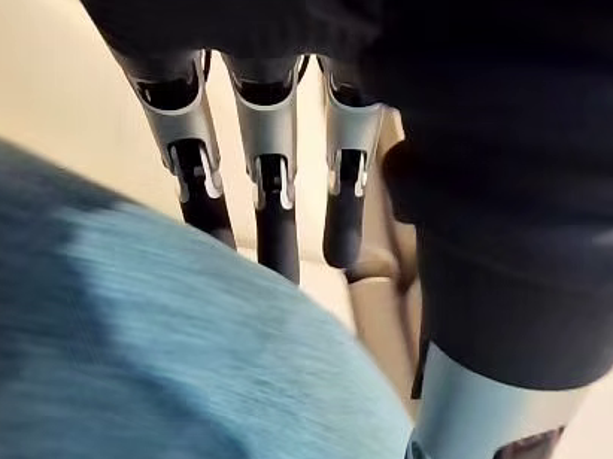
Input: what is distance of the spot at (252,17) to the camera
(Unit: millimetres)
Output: Its depth is about 76 millimetres.
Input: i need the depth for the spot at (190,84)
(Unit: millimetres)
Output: 130 millimetres.
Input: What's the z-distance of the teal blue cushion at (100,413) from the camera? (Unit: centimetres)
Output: I'd estimate 10.2 centimetres.
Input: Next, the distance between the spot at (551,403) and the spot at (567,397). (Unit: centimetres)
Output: That's roughly 0.3 centimetres.
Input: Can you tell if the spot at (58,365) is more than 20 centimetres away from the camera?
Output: No.
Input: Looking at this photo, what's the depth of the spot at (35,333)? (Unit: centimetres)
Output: 10.5 centimetres, roughly.
